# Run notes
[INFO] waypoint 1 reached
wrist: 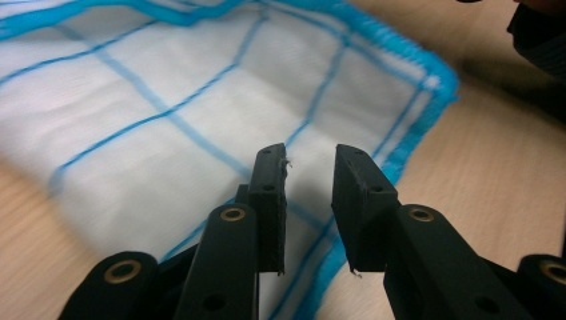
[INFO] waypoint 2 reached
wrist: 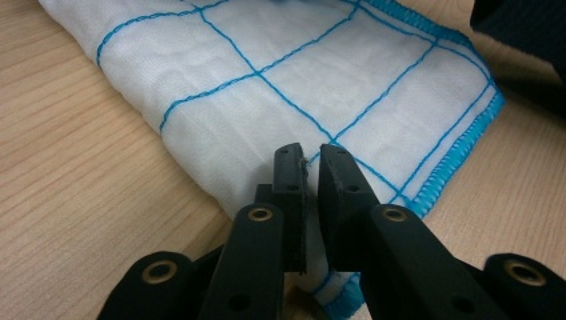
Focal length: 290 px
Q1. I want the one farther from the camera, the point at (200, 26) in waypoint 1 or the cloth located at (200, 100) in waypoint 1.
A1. point at (200, 26) in waypoint 1

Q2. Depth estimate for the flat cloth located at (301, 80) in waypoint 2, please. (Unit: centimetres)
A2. 14.2

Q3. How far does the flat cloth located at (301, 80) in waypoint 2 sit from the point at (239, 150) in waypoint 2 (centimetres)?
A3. 5.8

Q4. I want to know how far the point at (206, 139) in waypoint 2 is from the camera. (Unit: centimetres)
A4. 11.0

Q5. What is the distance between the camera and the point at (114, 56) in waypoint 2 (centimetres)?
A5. 12.1

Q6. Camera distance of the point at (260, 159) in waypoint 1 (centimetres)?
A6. 9.3

